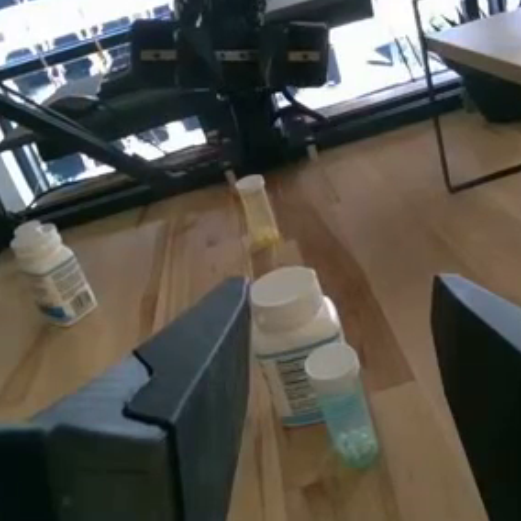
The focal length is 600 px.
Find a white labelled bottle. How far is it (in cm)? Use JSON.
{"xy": [65, 298], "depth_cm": 51.4}
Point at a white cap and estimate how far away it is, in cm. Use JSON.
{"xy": [285, 290], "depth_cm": 32.0}
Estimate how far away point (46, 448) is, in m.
0.035
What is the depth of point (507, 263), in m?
0.432
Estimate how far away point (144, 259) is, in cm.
60.6
